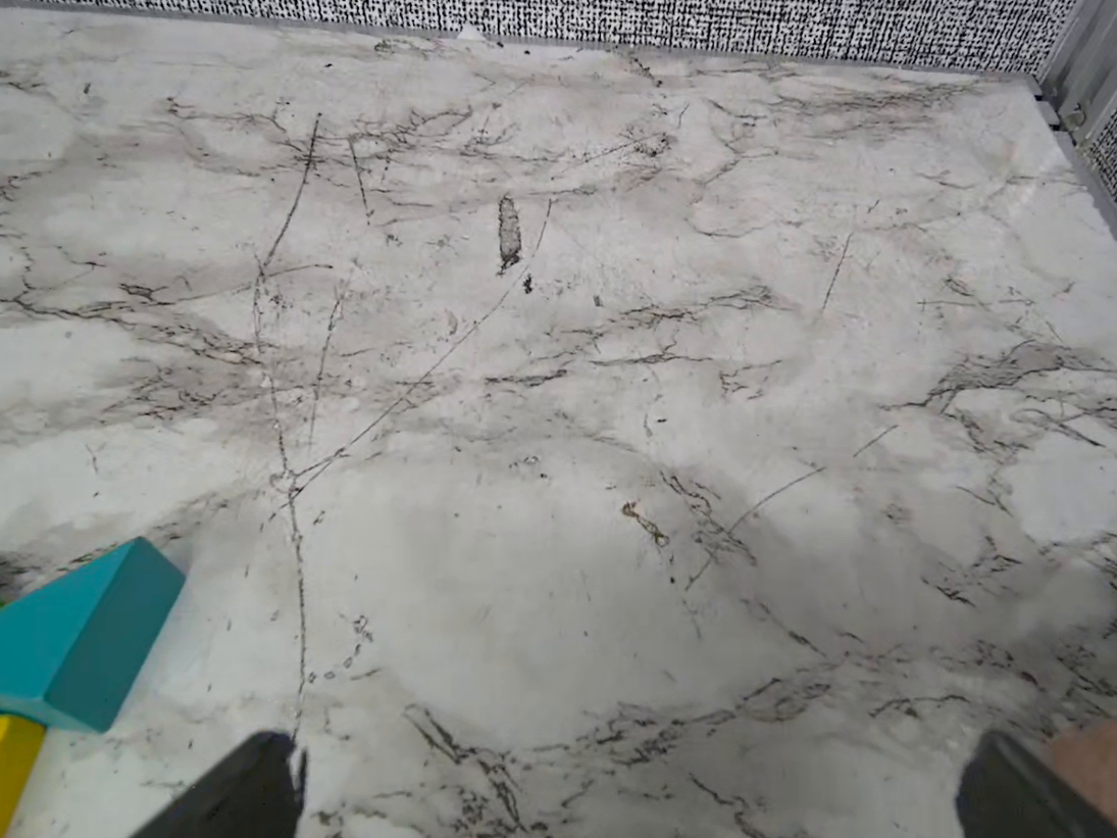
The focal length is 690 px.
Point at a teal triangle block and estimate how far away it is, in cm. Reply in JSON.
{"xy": [48, 659], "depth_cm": 16.8}
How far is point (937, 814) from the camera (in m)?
0.185
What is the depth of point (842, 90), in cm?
39.4
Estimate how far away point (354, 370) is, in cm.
25.5
